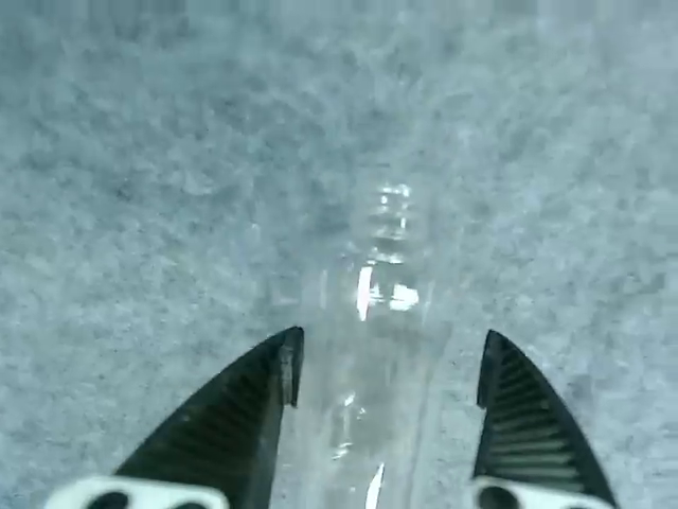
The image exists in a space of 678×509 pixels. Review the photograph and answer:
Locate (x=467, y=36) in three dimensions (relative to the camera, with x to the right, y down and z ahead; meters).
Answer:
(0.029, -0.054, 0.118)

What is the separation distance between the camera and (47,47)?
121 mm

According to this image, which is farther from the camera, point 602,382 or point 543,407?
point 602,382

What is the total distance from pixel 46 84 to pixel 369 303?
0.352 feet

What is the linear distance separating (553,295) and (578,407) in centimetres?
4.6

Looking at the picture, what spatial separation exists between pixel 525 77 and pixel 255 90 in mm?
69

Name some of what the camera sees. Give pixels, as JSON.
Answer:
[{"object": "clear bottle", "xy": [372, 360]}]

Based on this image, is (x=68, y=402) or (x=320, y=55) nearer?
(x=320, y=55)

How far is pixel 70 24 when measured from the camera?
0.391ft

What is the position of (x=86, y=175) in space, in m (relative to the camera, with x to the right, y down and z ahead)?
(-0.074, -0.022, 0.134)

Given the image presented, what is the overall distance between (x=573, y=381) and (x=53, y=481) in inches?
7.67

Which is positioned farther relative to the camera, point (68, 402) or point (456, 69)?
point (68, 402)

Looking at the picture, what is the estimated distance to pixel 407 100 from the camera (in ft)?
0.407

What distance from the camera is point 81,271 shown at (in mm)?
147

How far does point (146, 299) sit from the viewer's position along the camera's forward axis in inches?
5.92

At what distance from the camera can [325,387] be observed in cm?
15.4

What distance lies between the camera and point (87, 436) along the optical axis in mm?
174

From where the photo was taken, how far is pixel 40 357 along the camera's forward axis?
160 mm
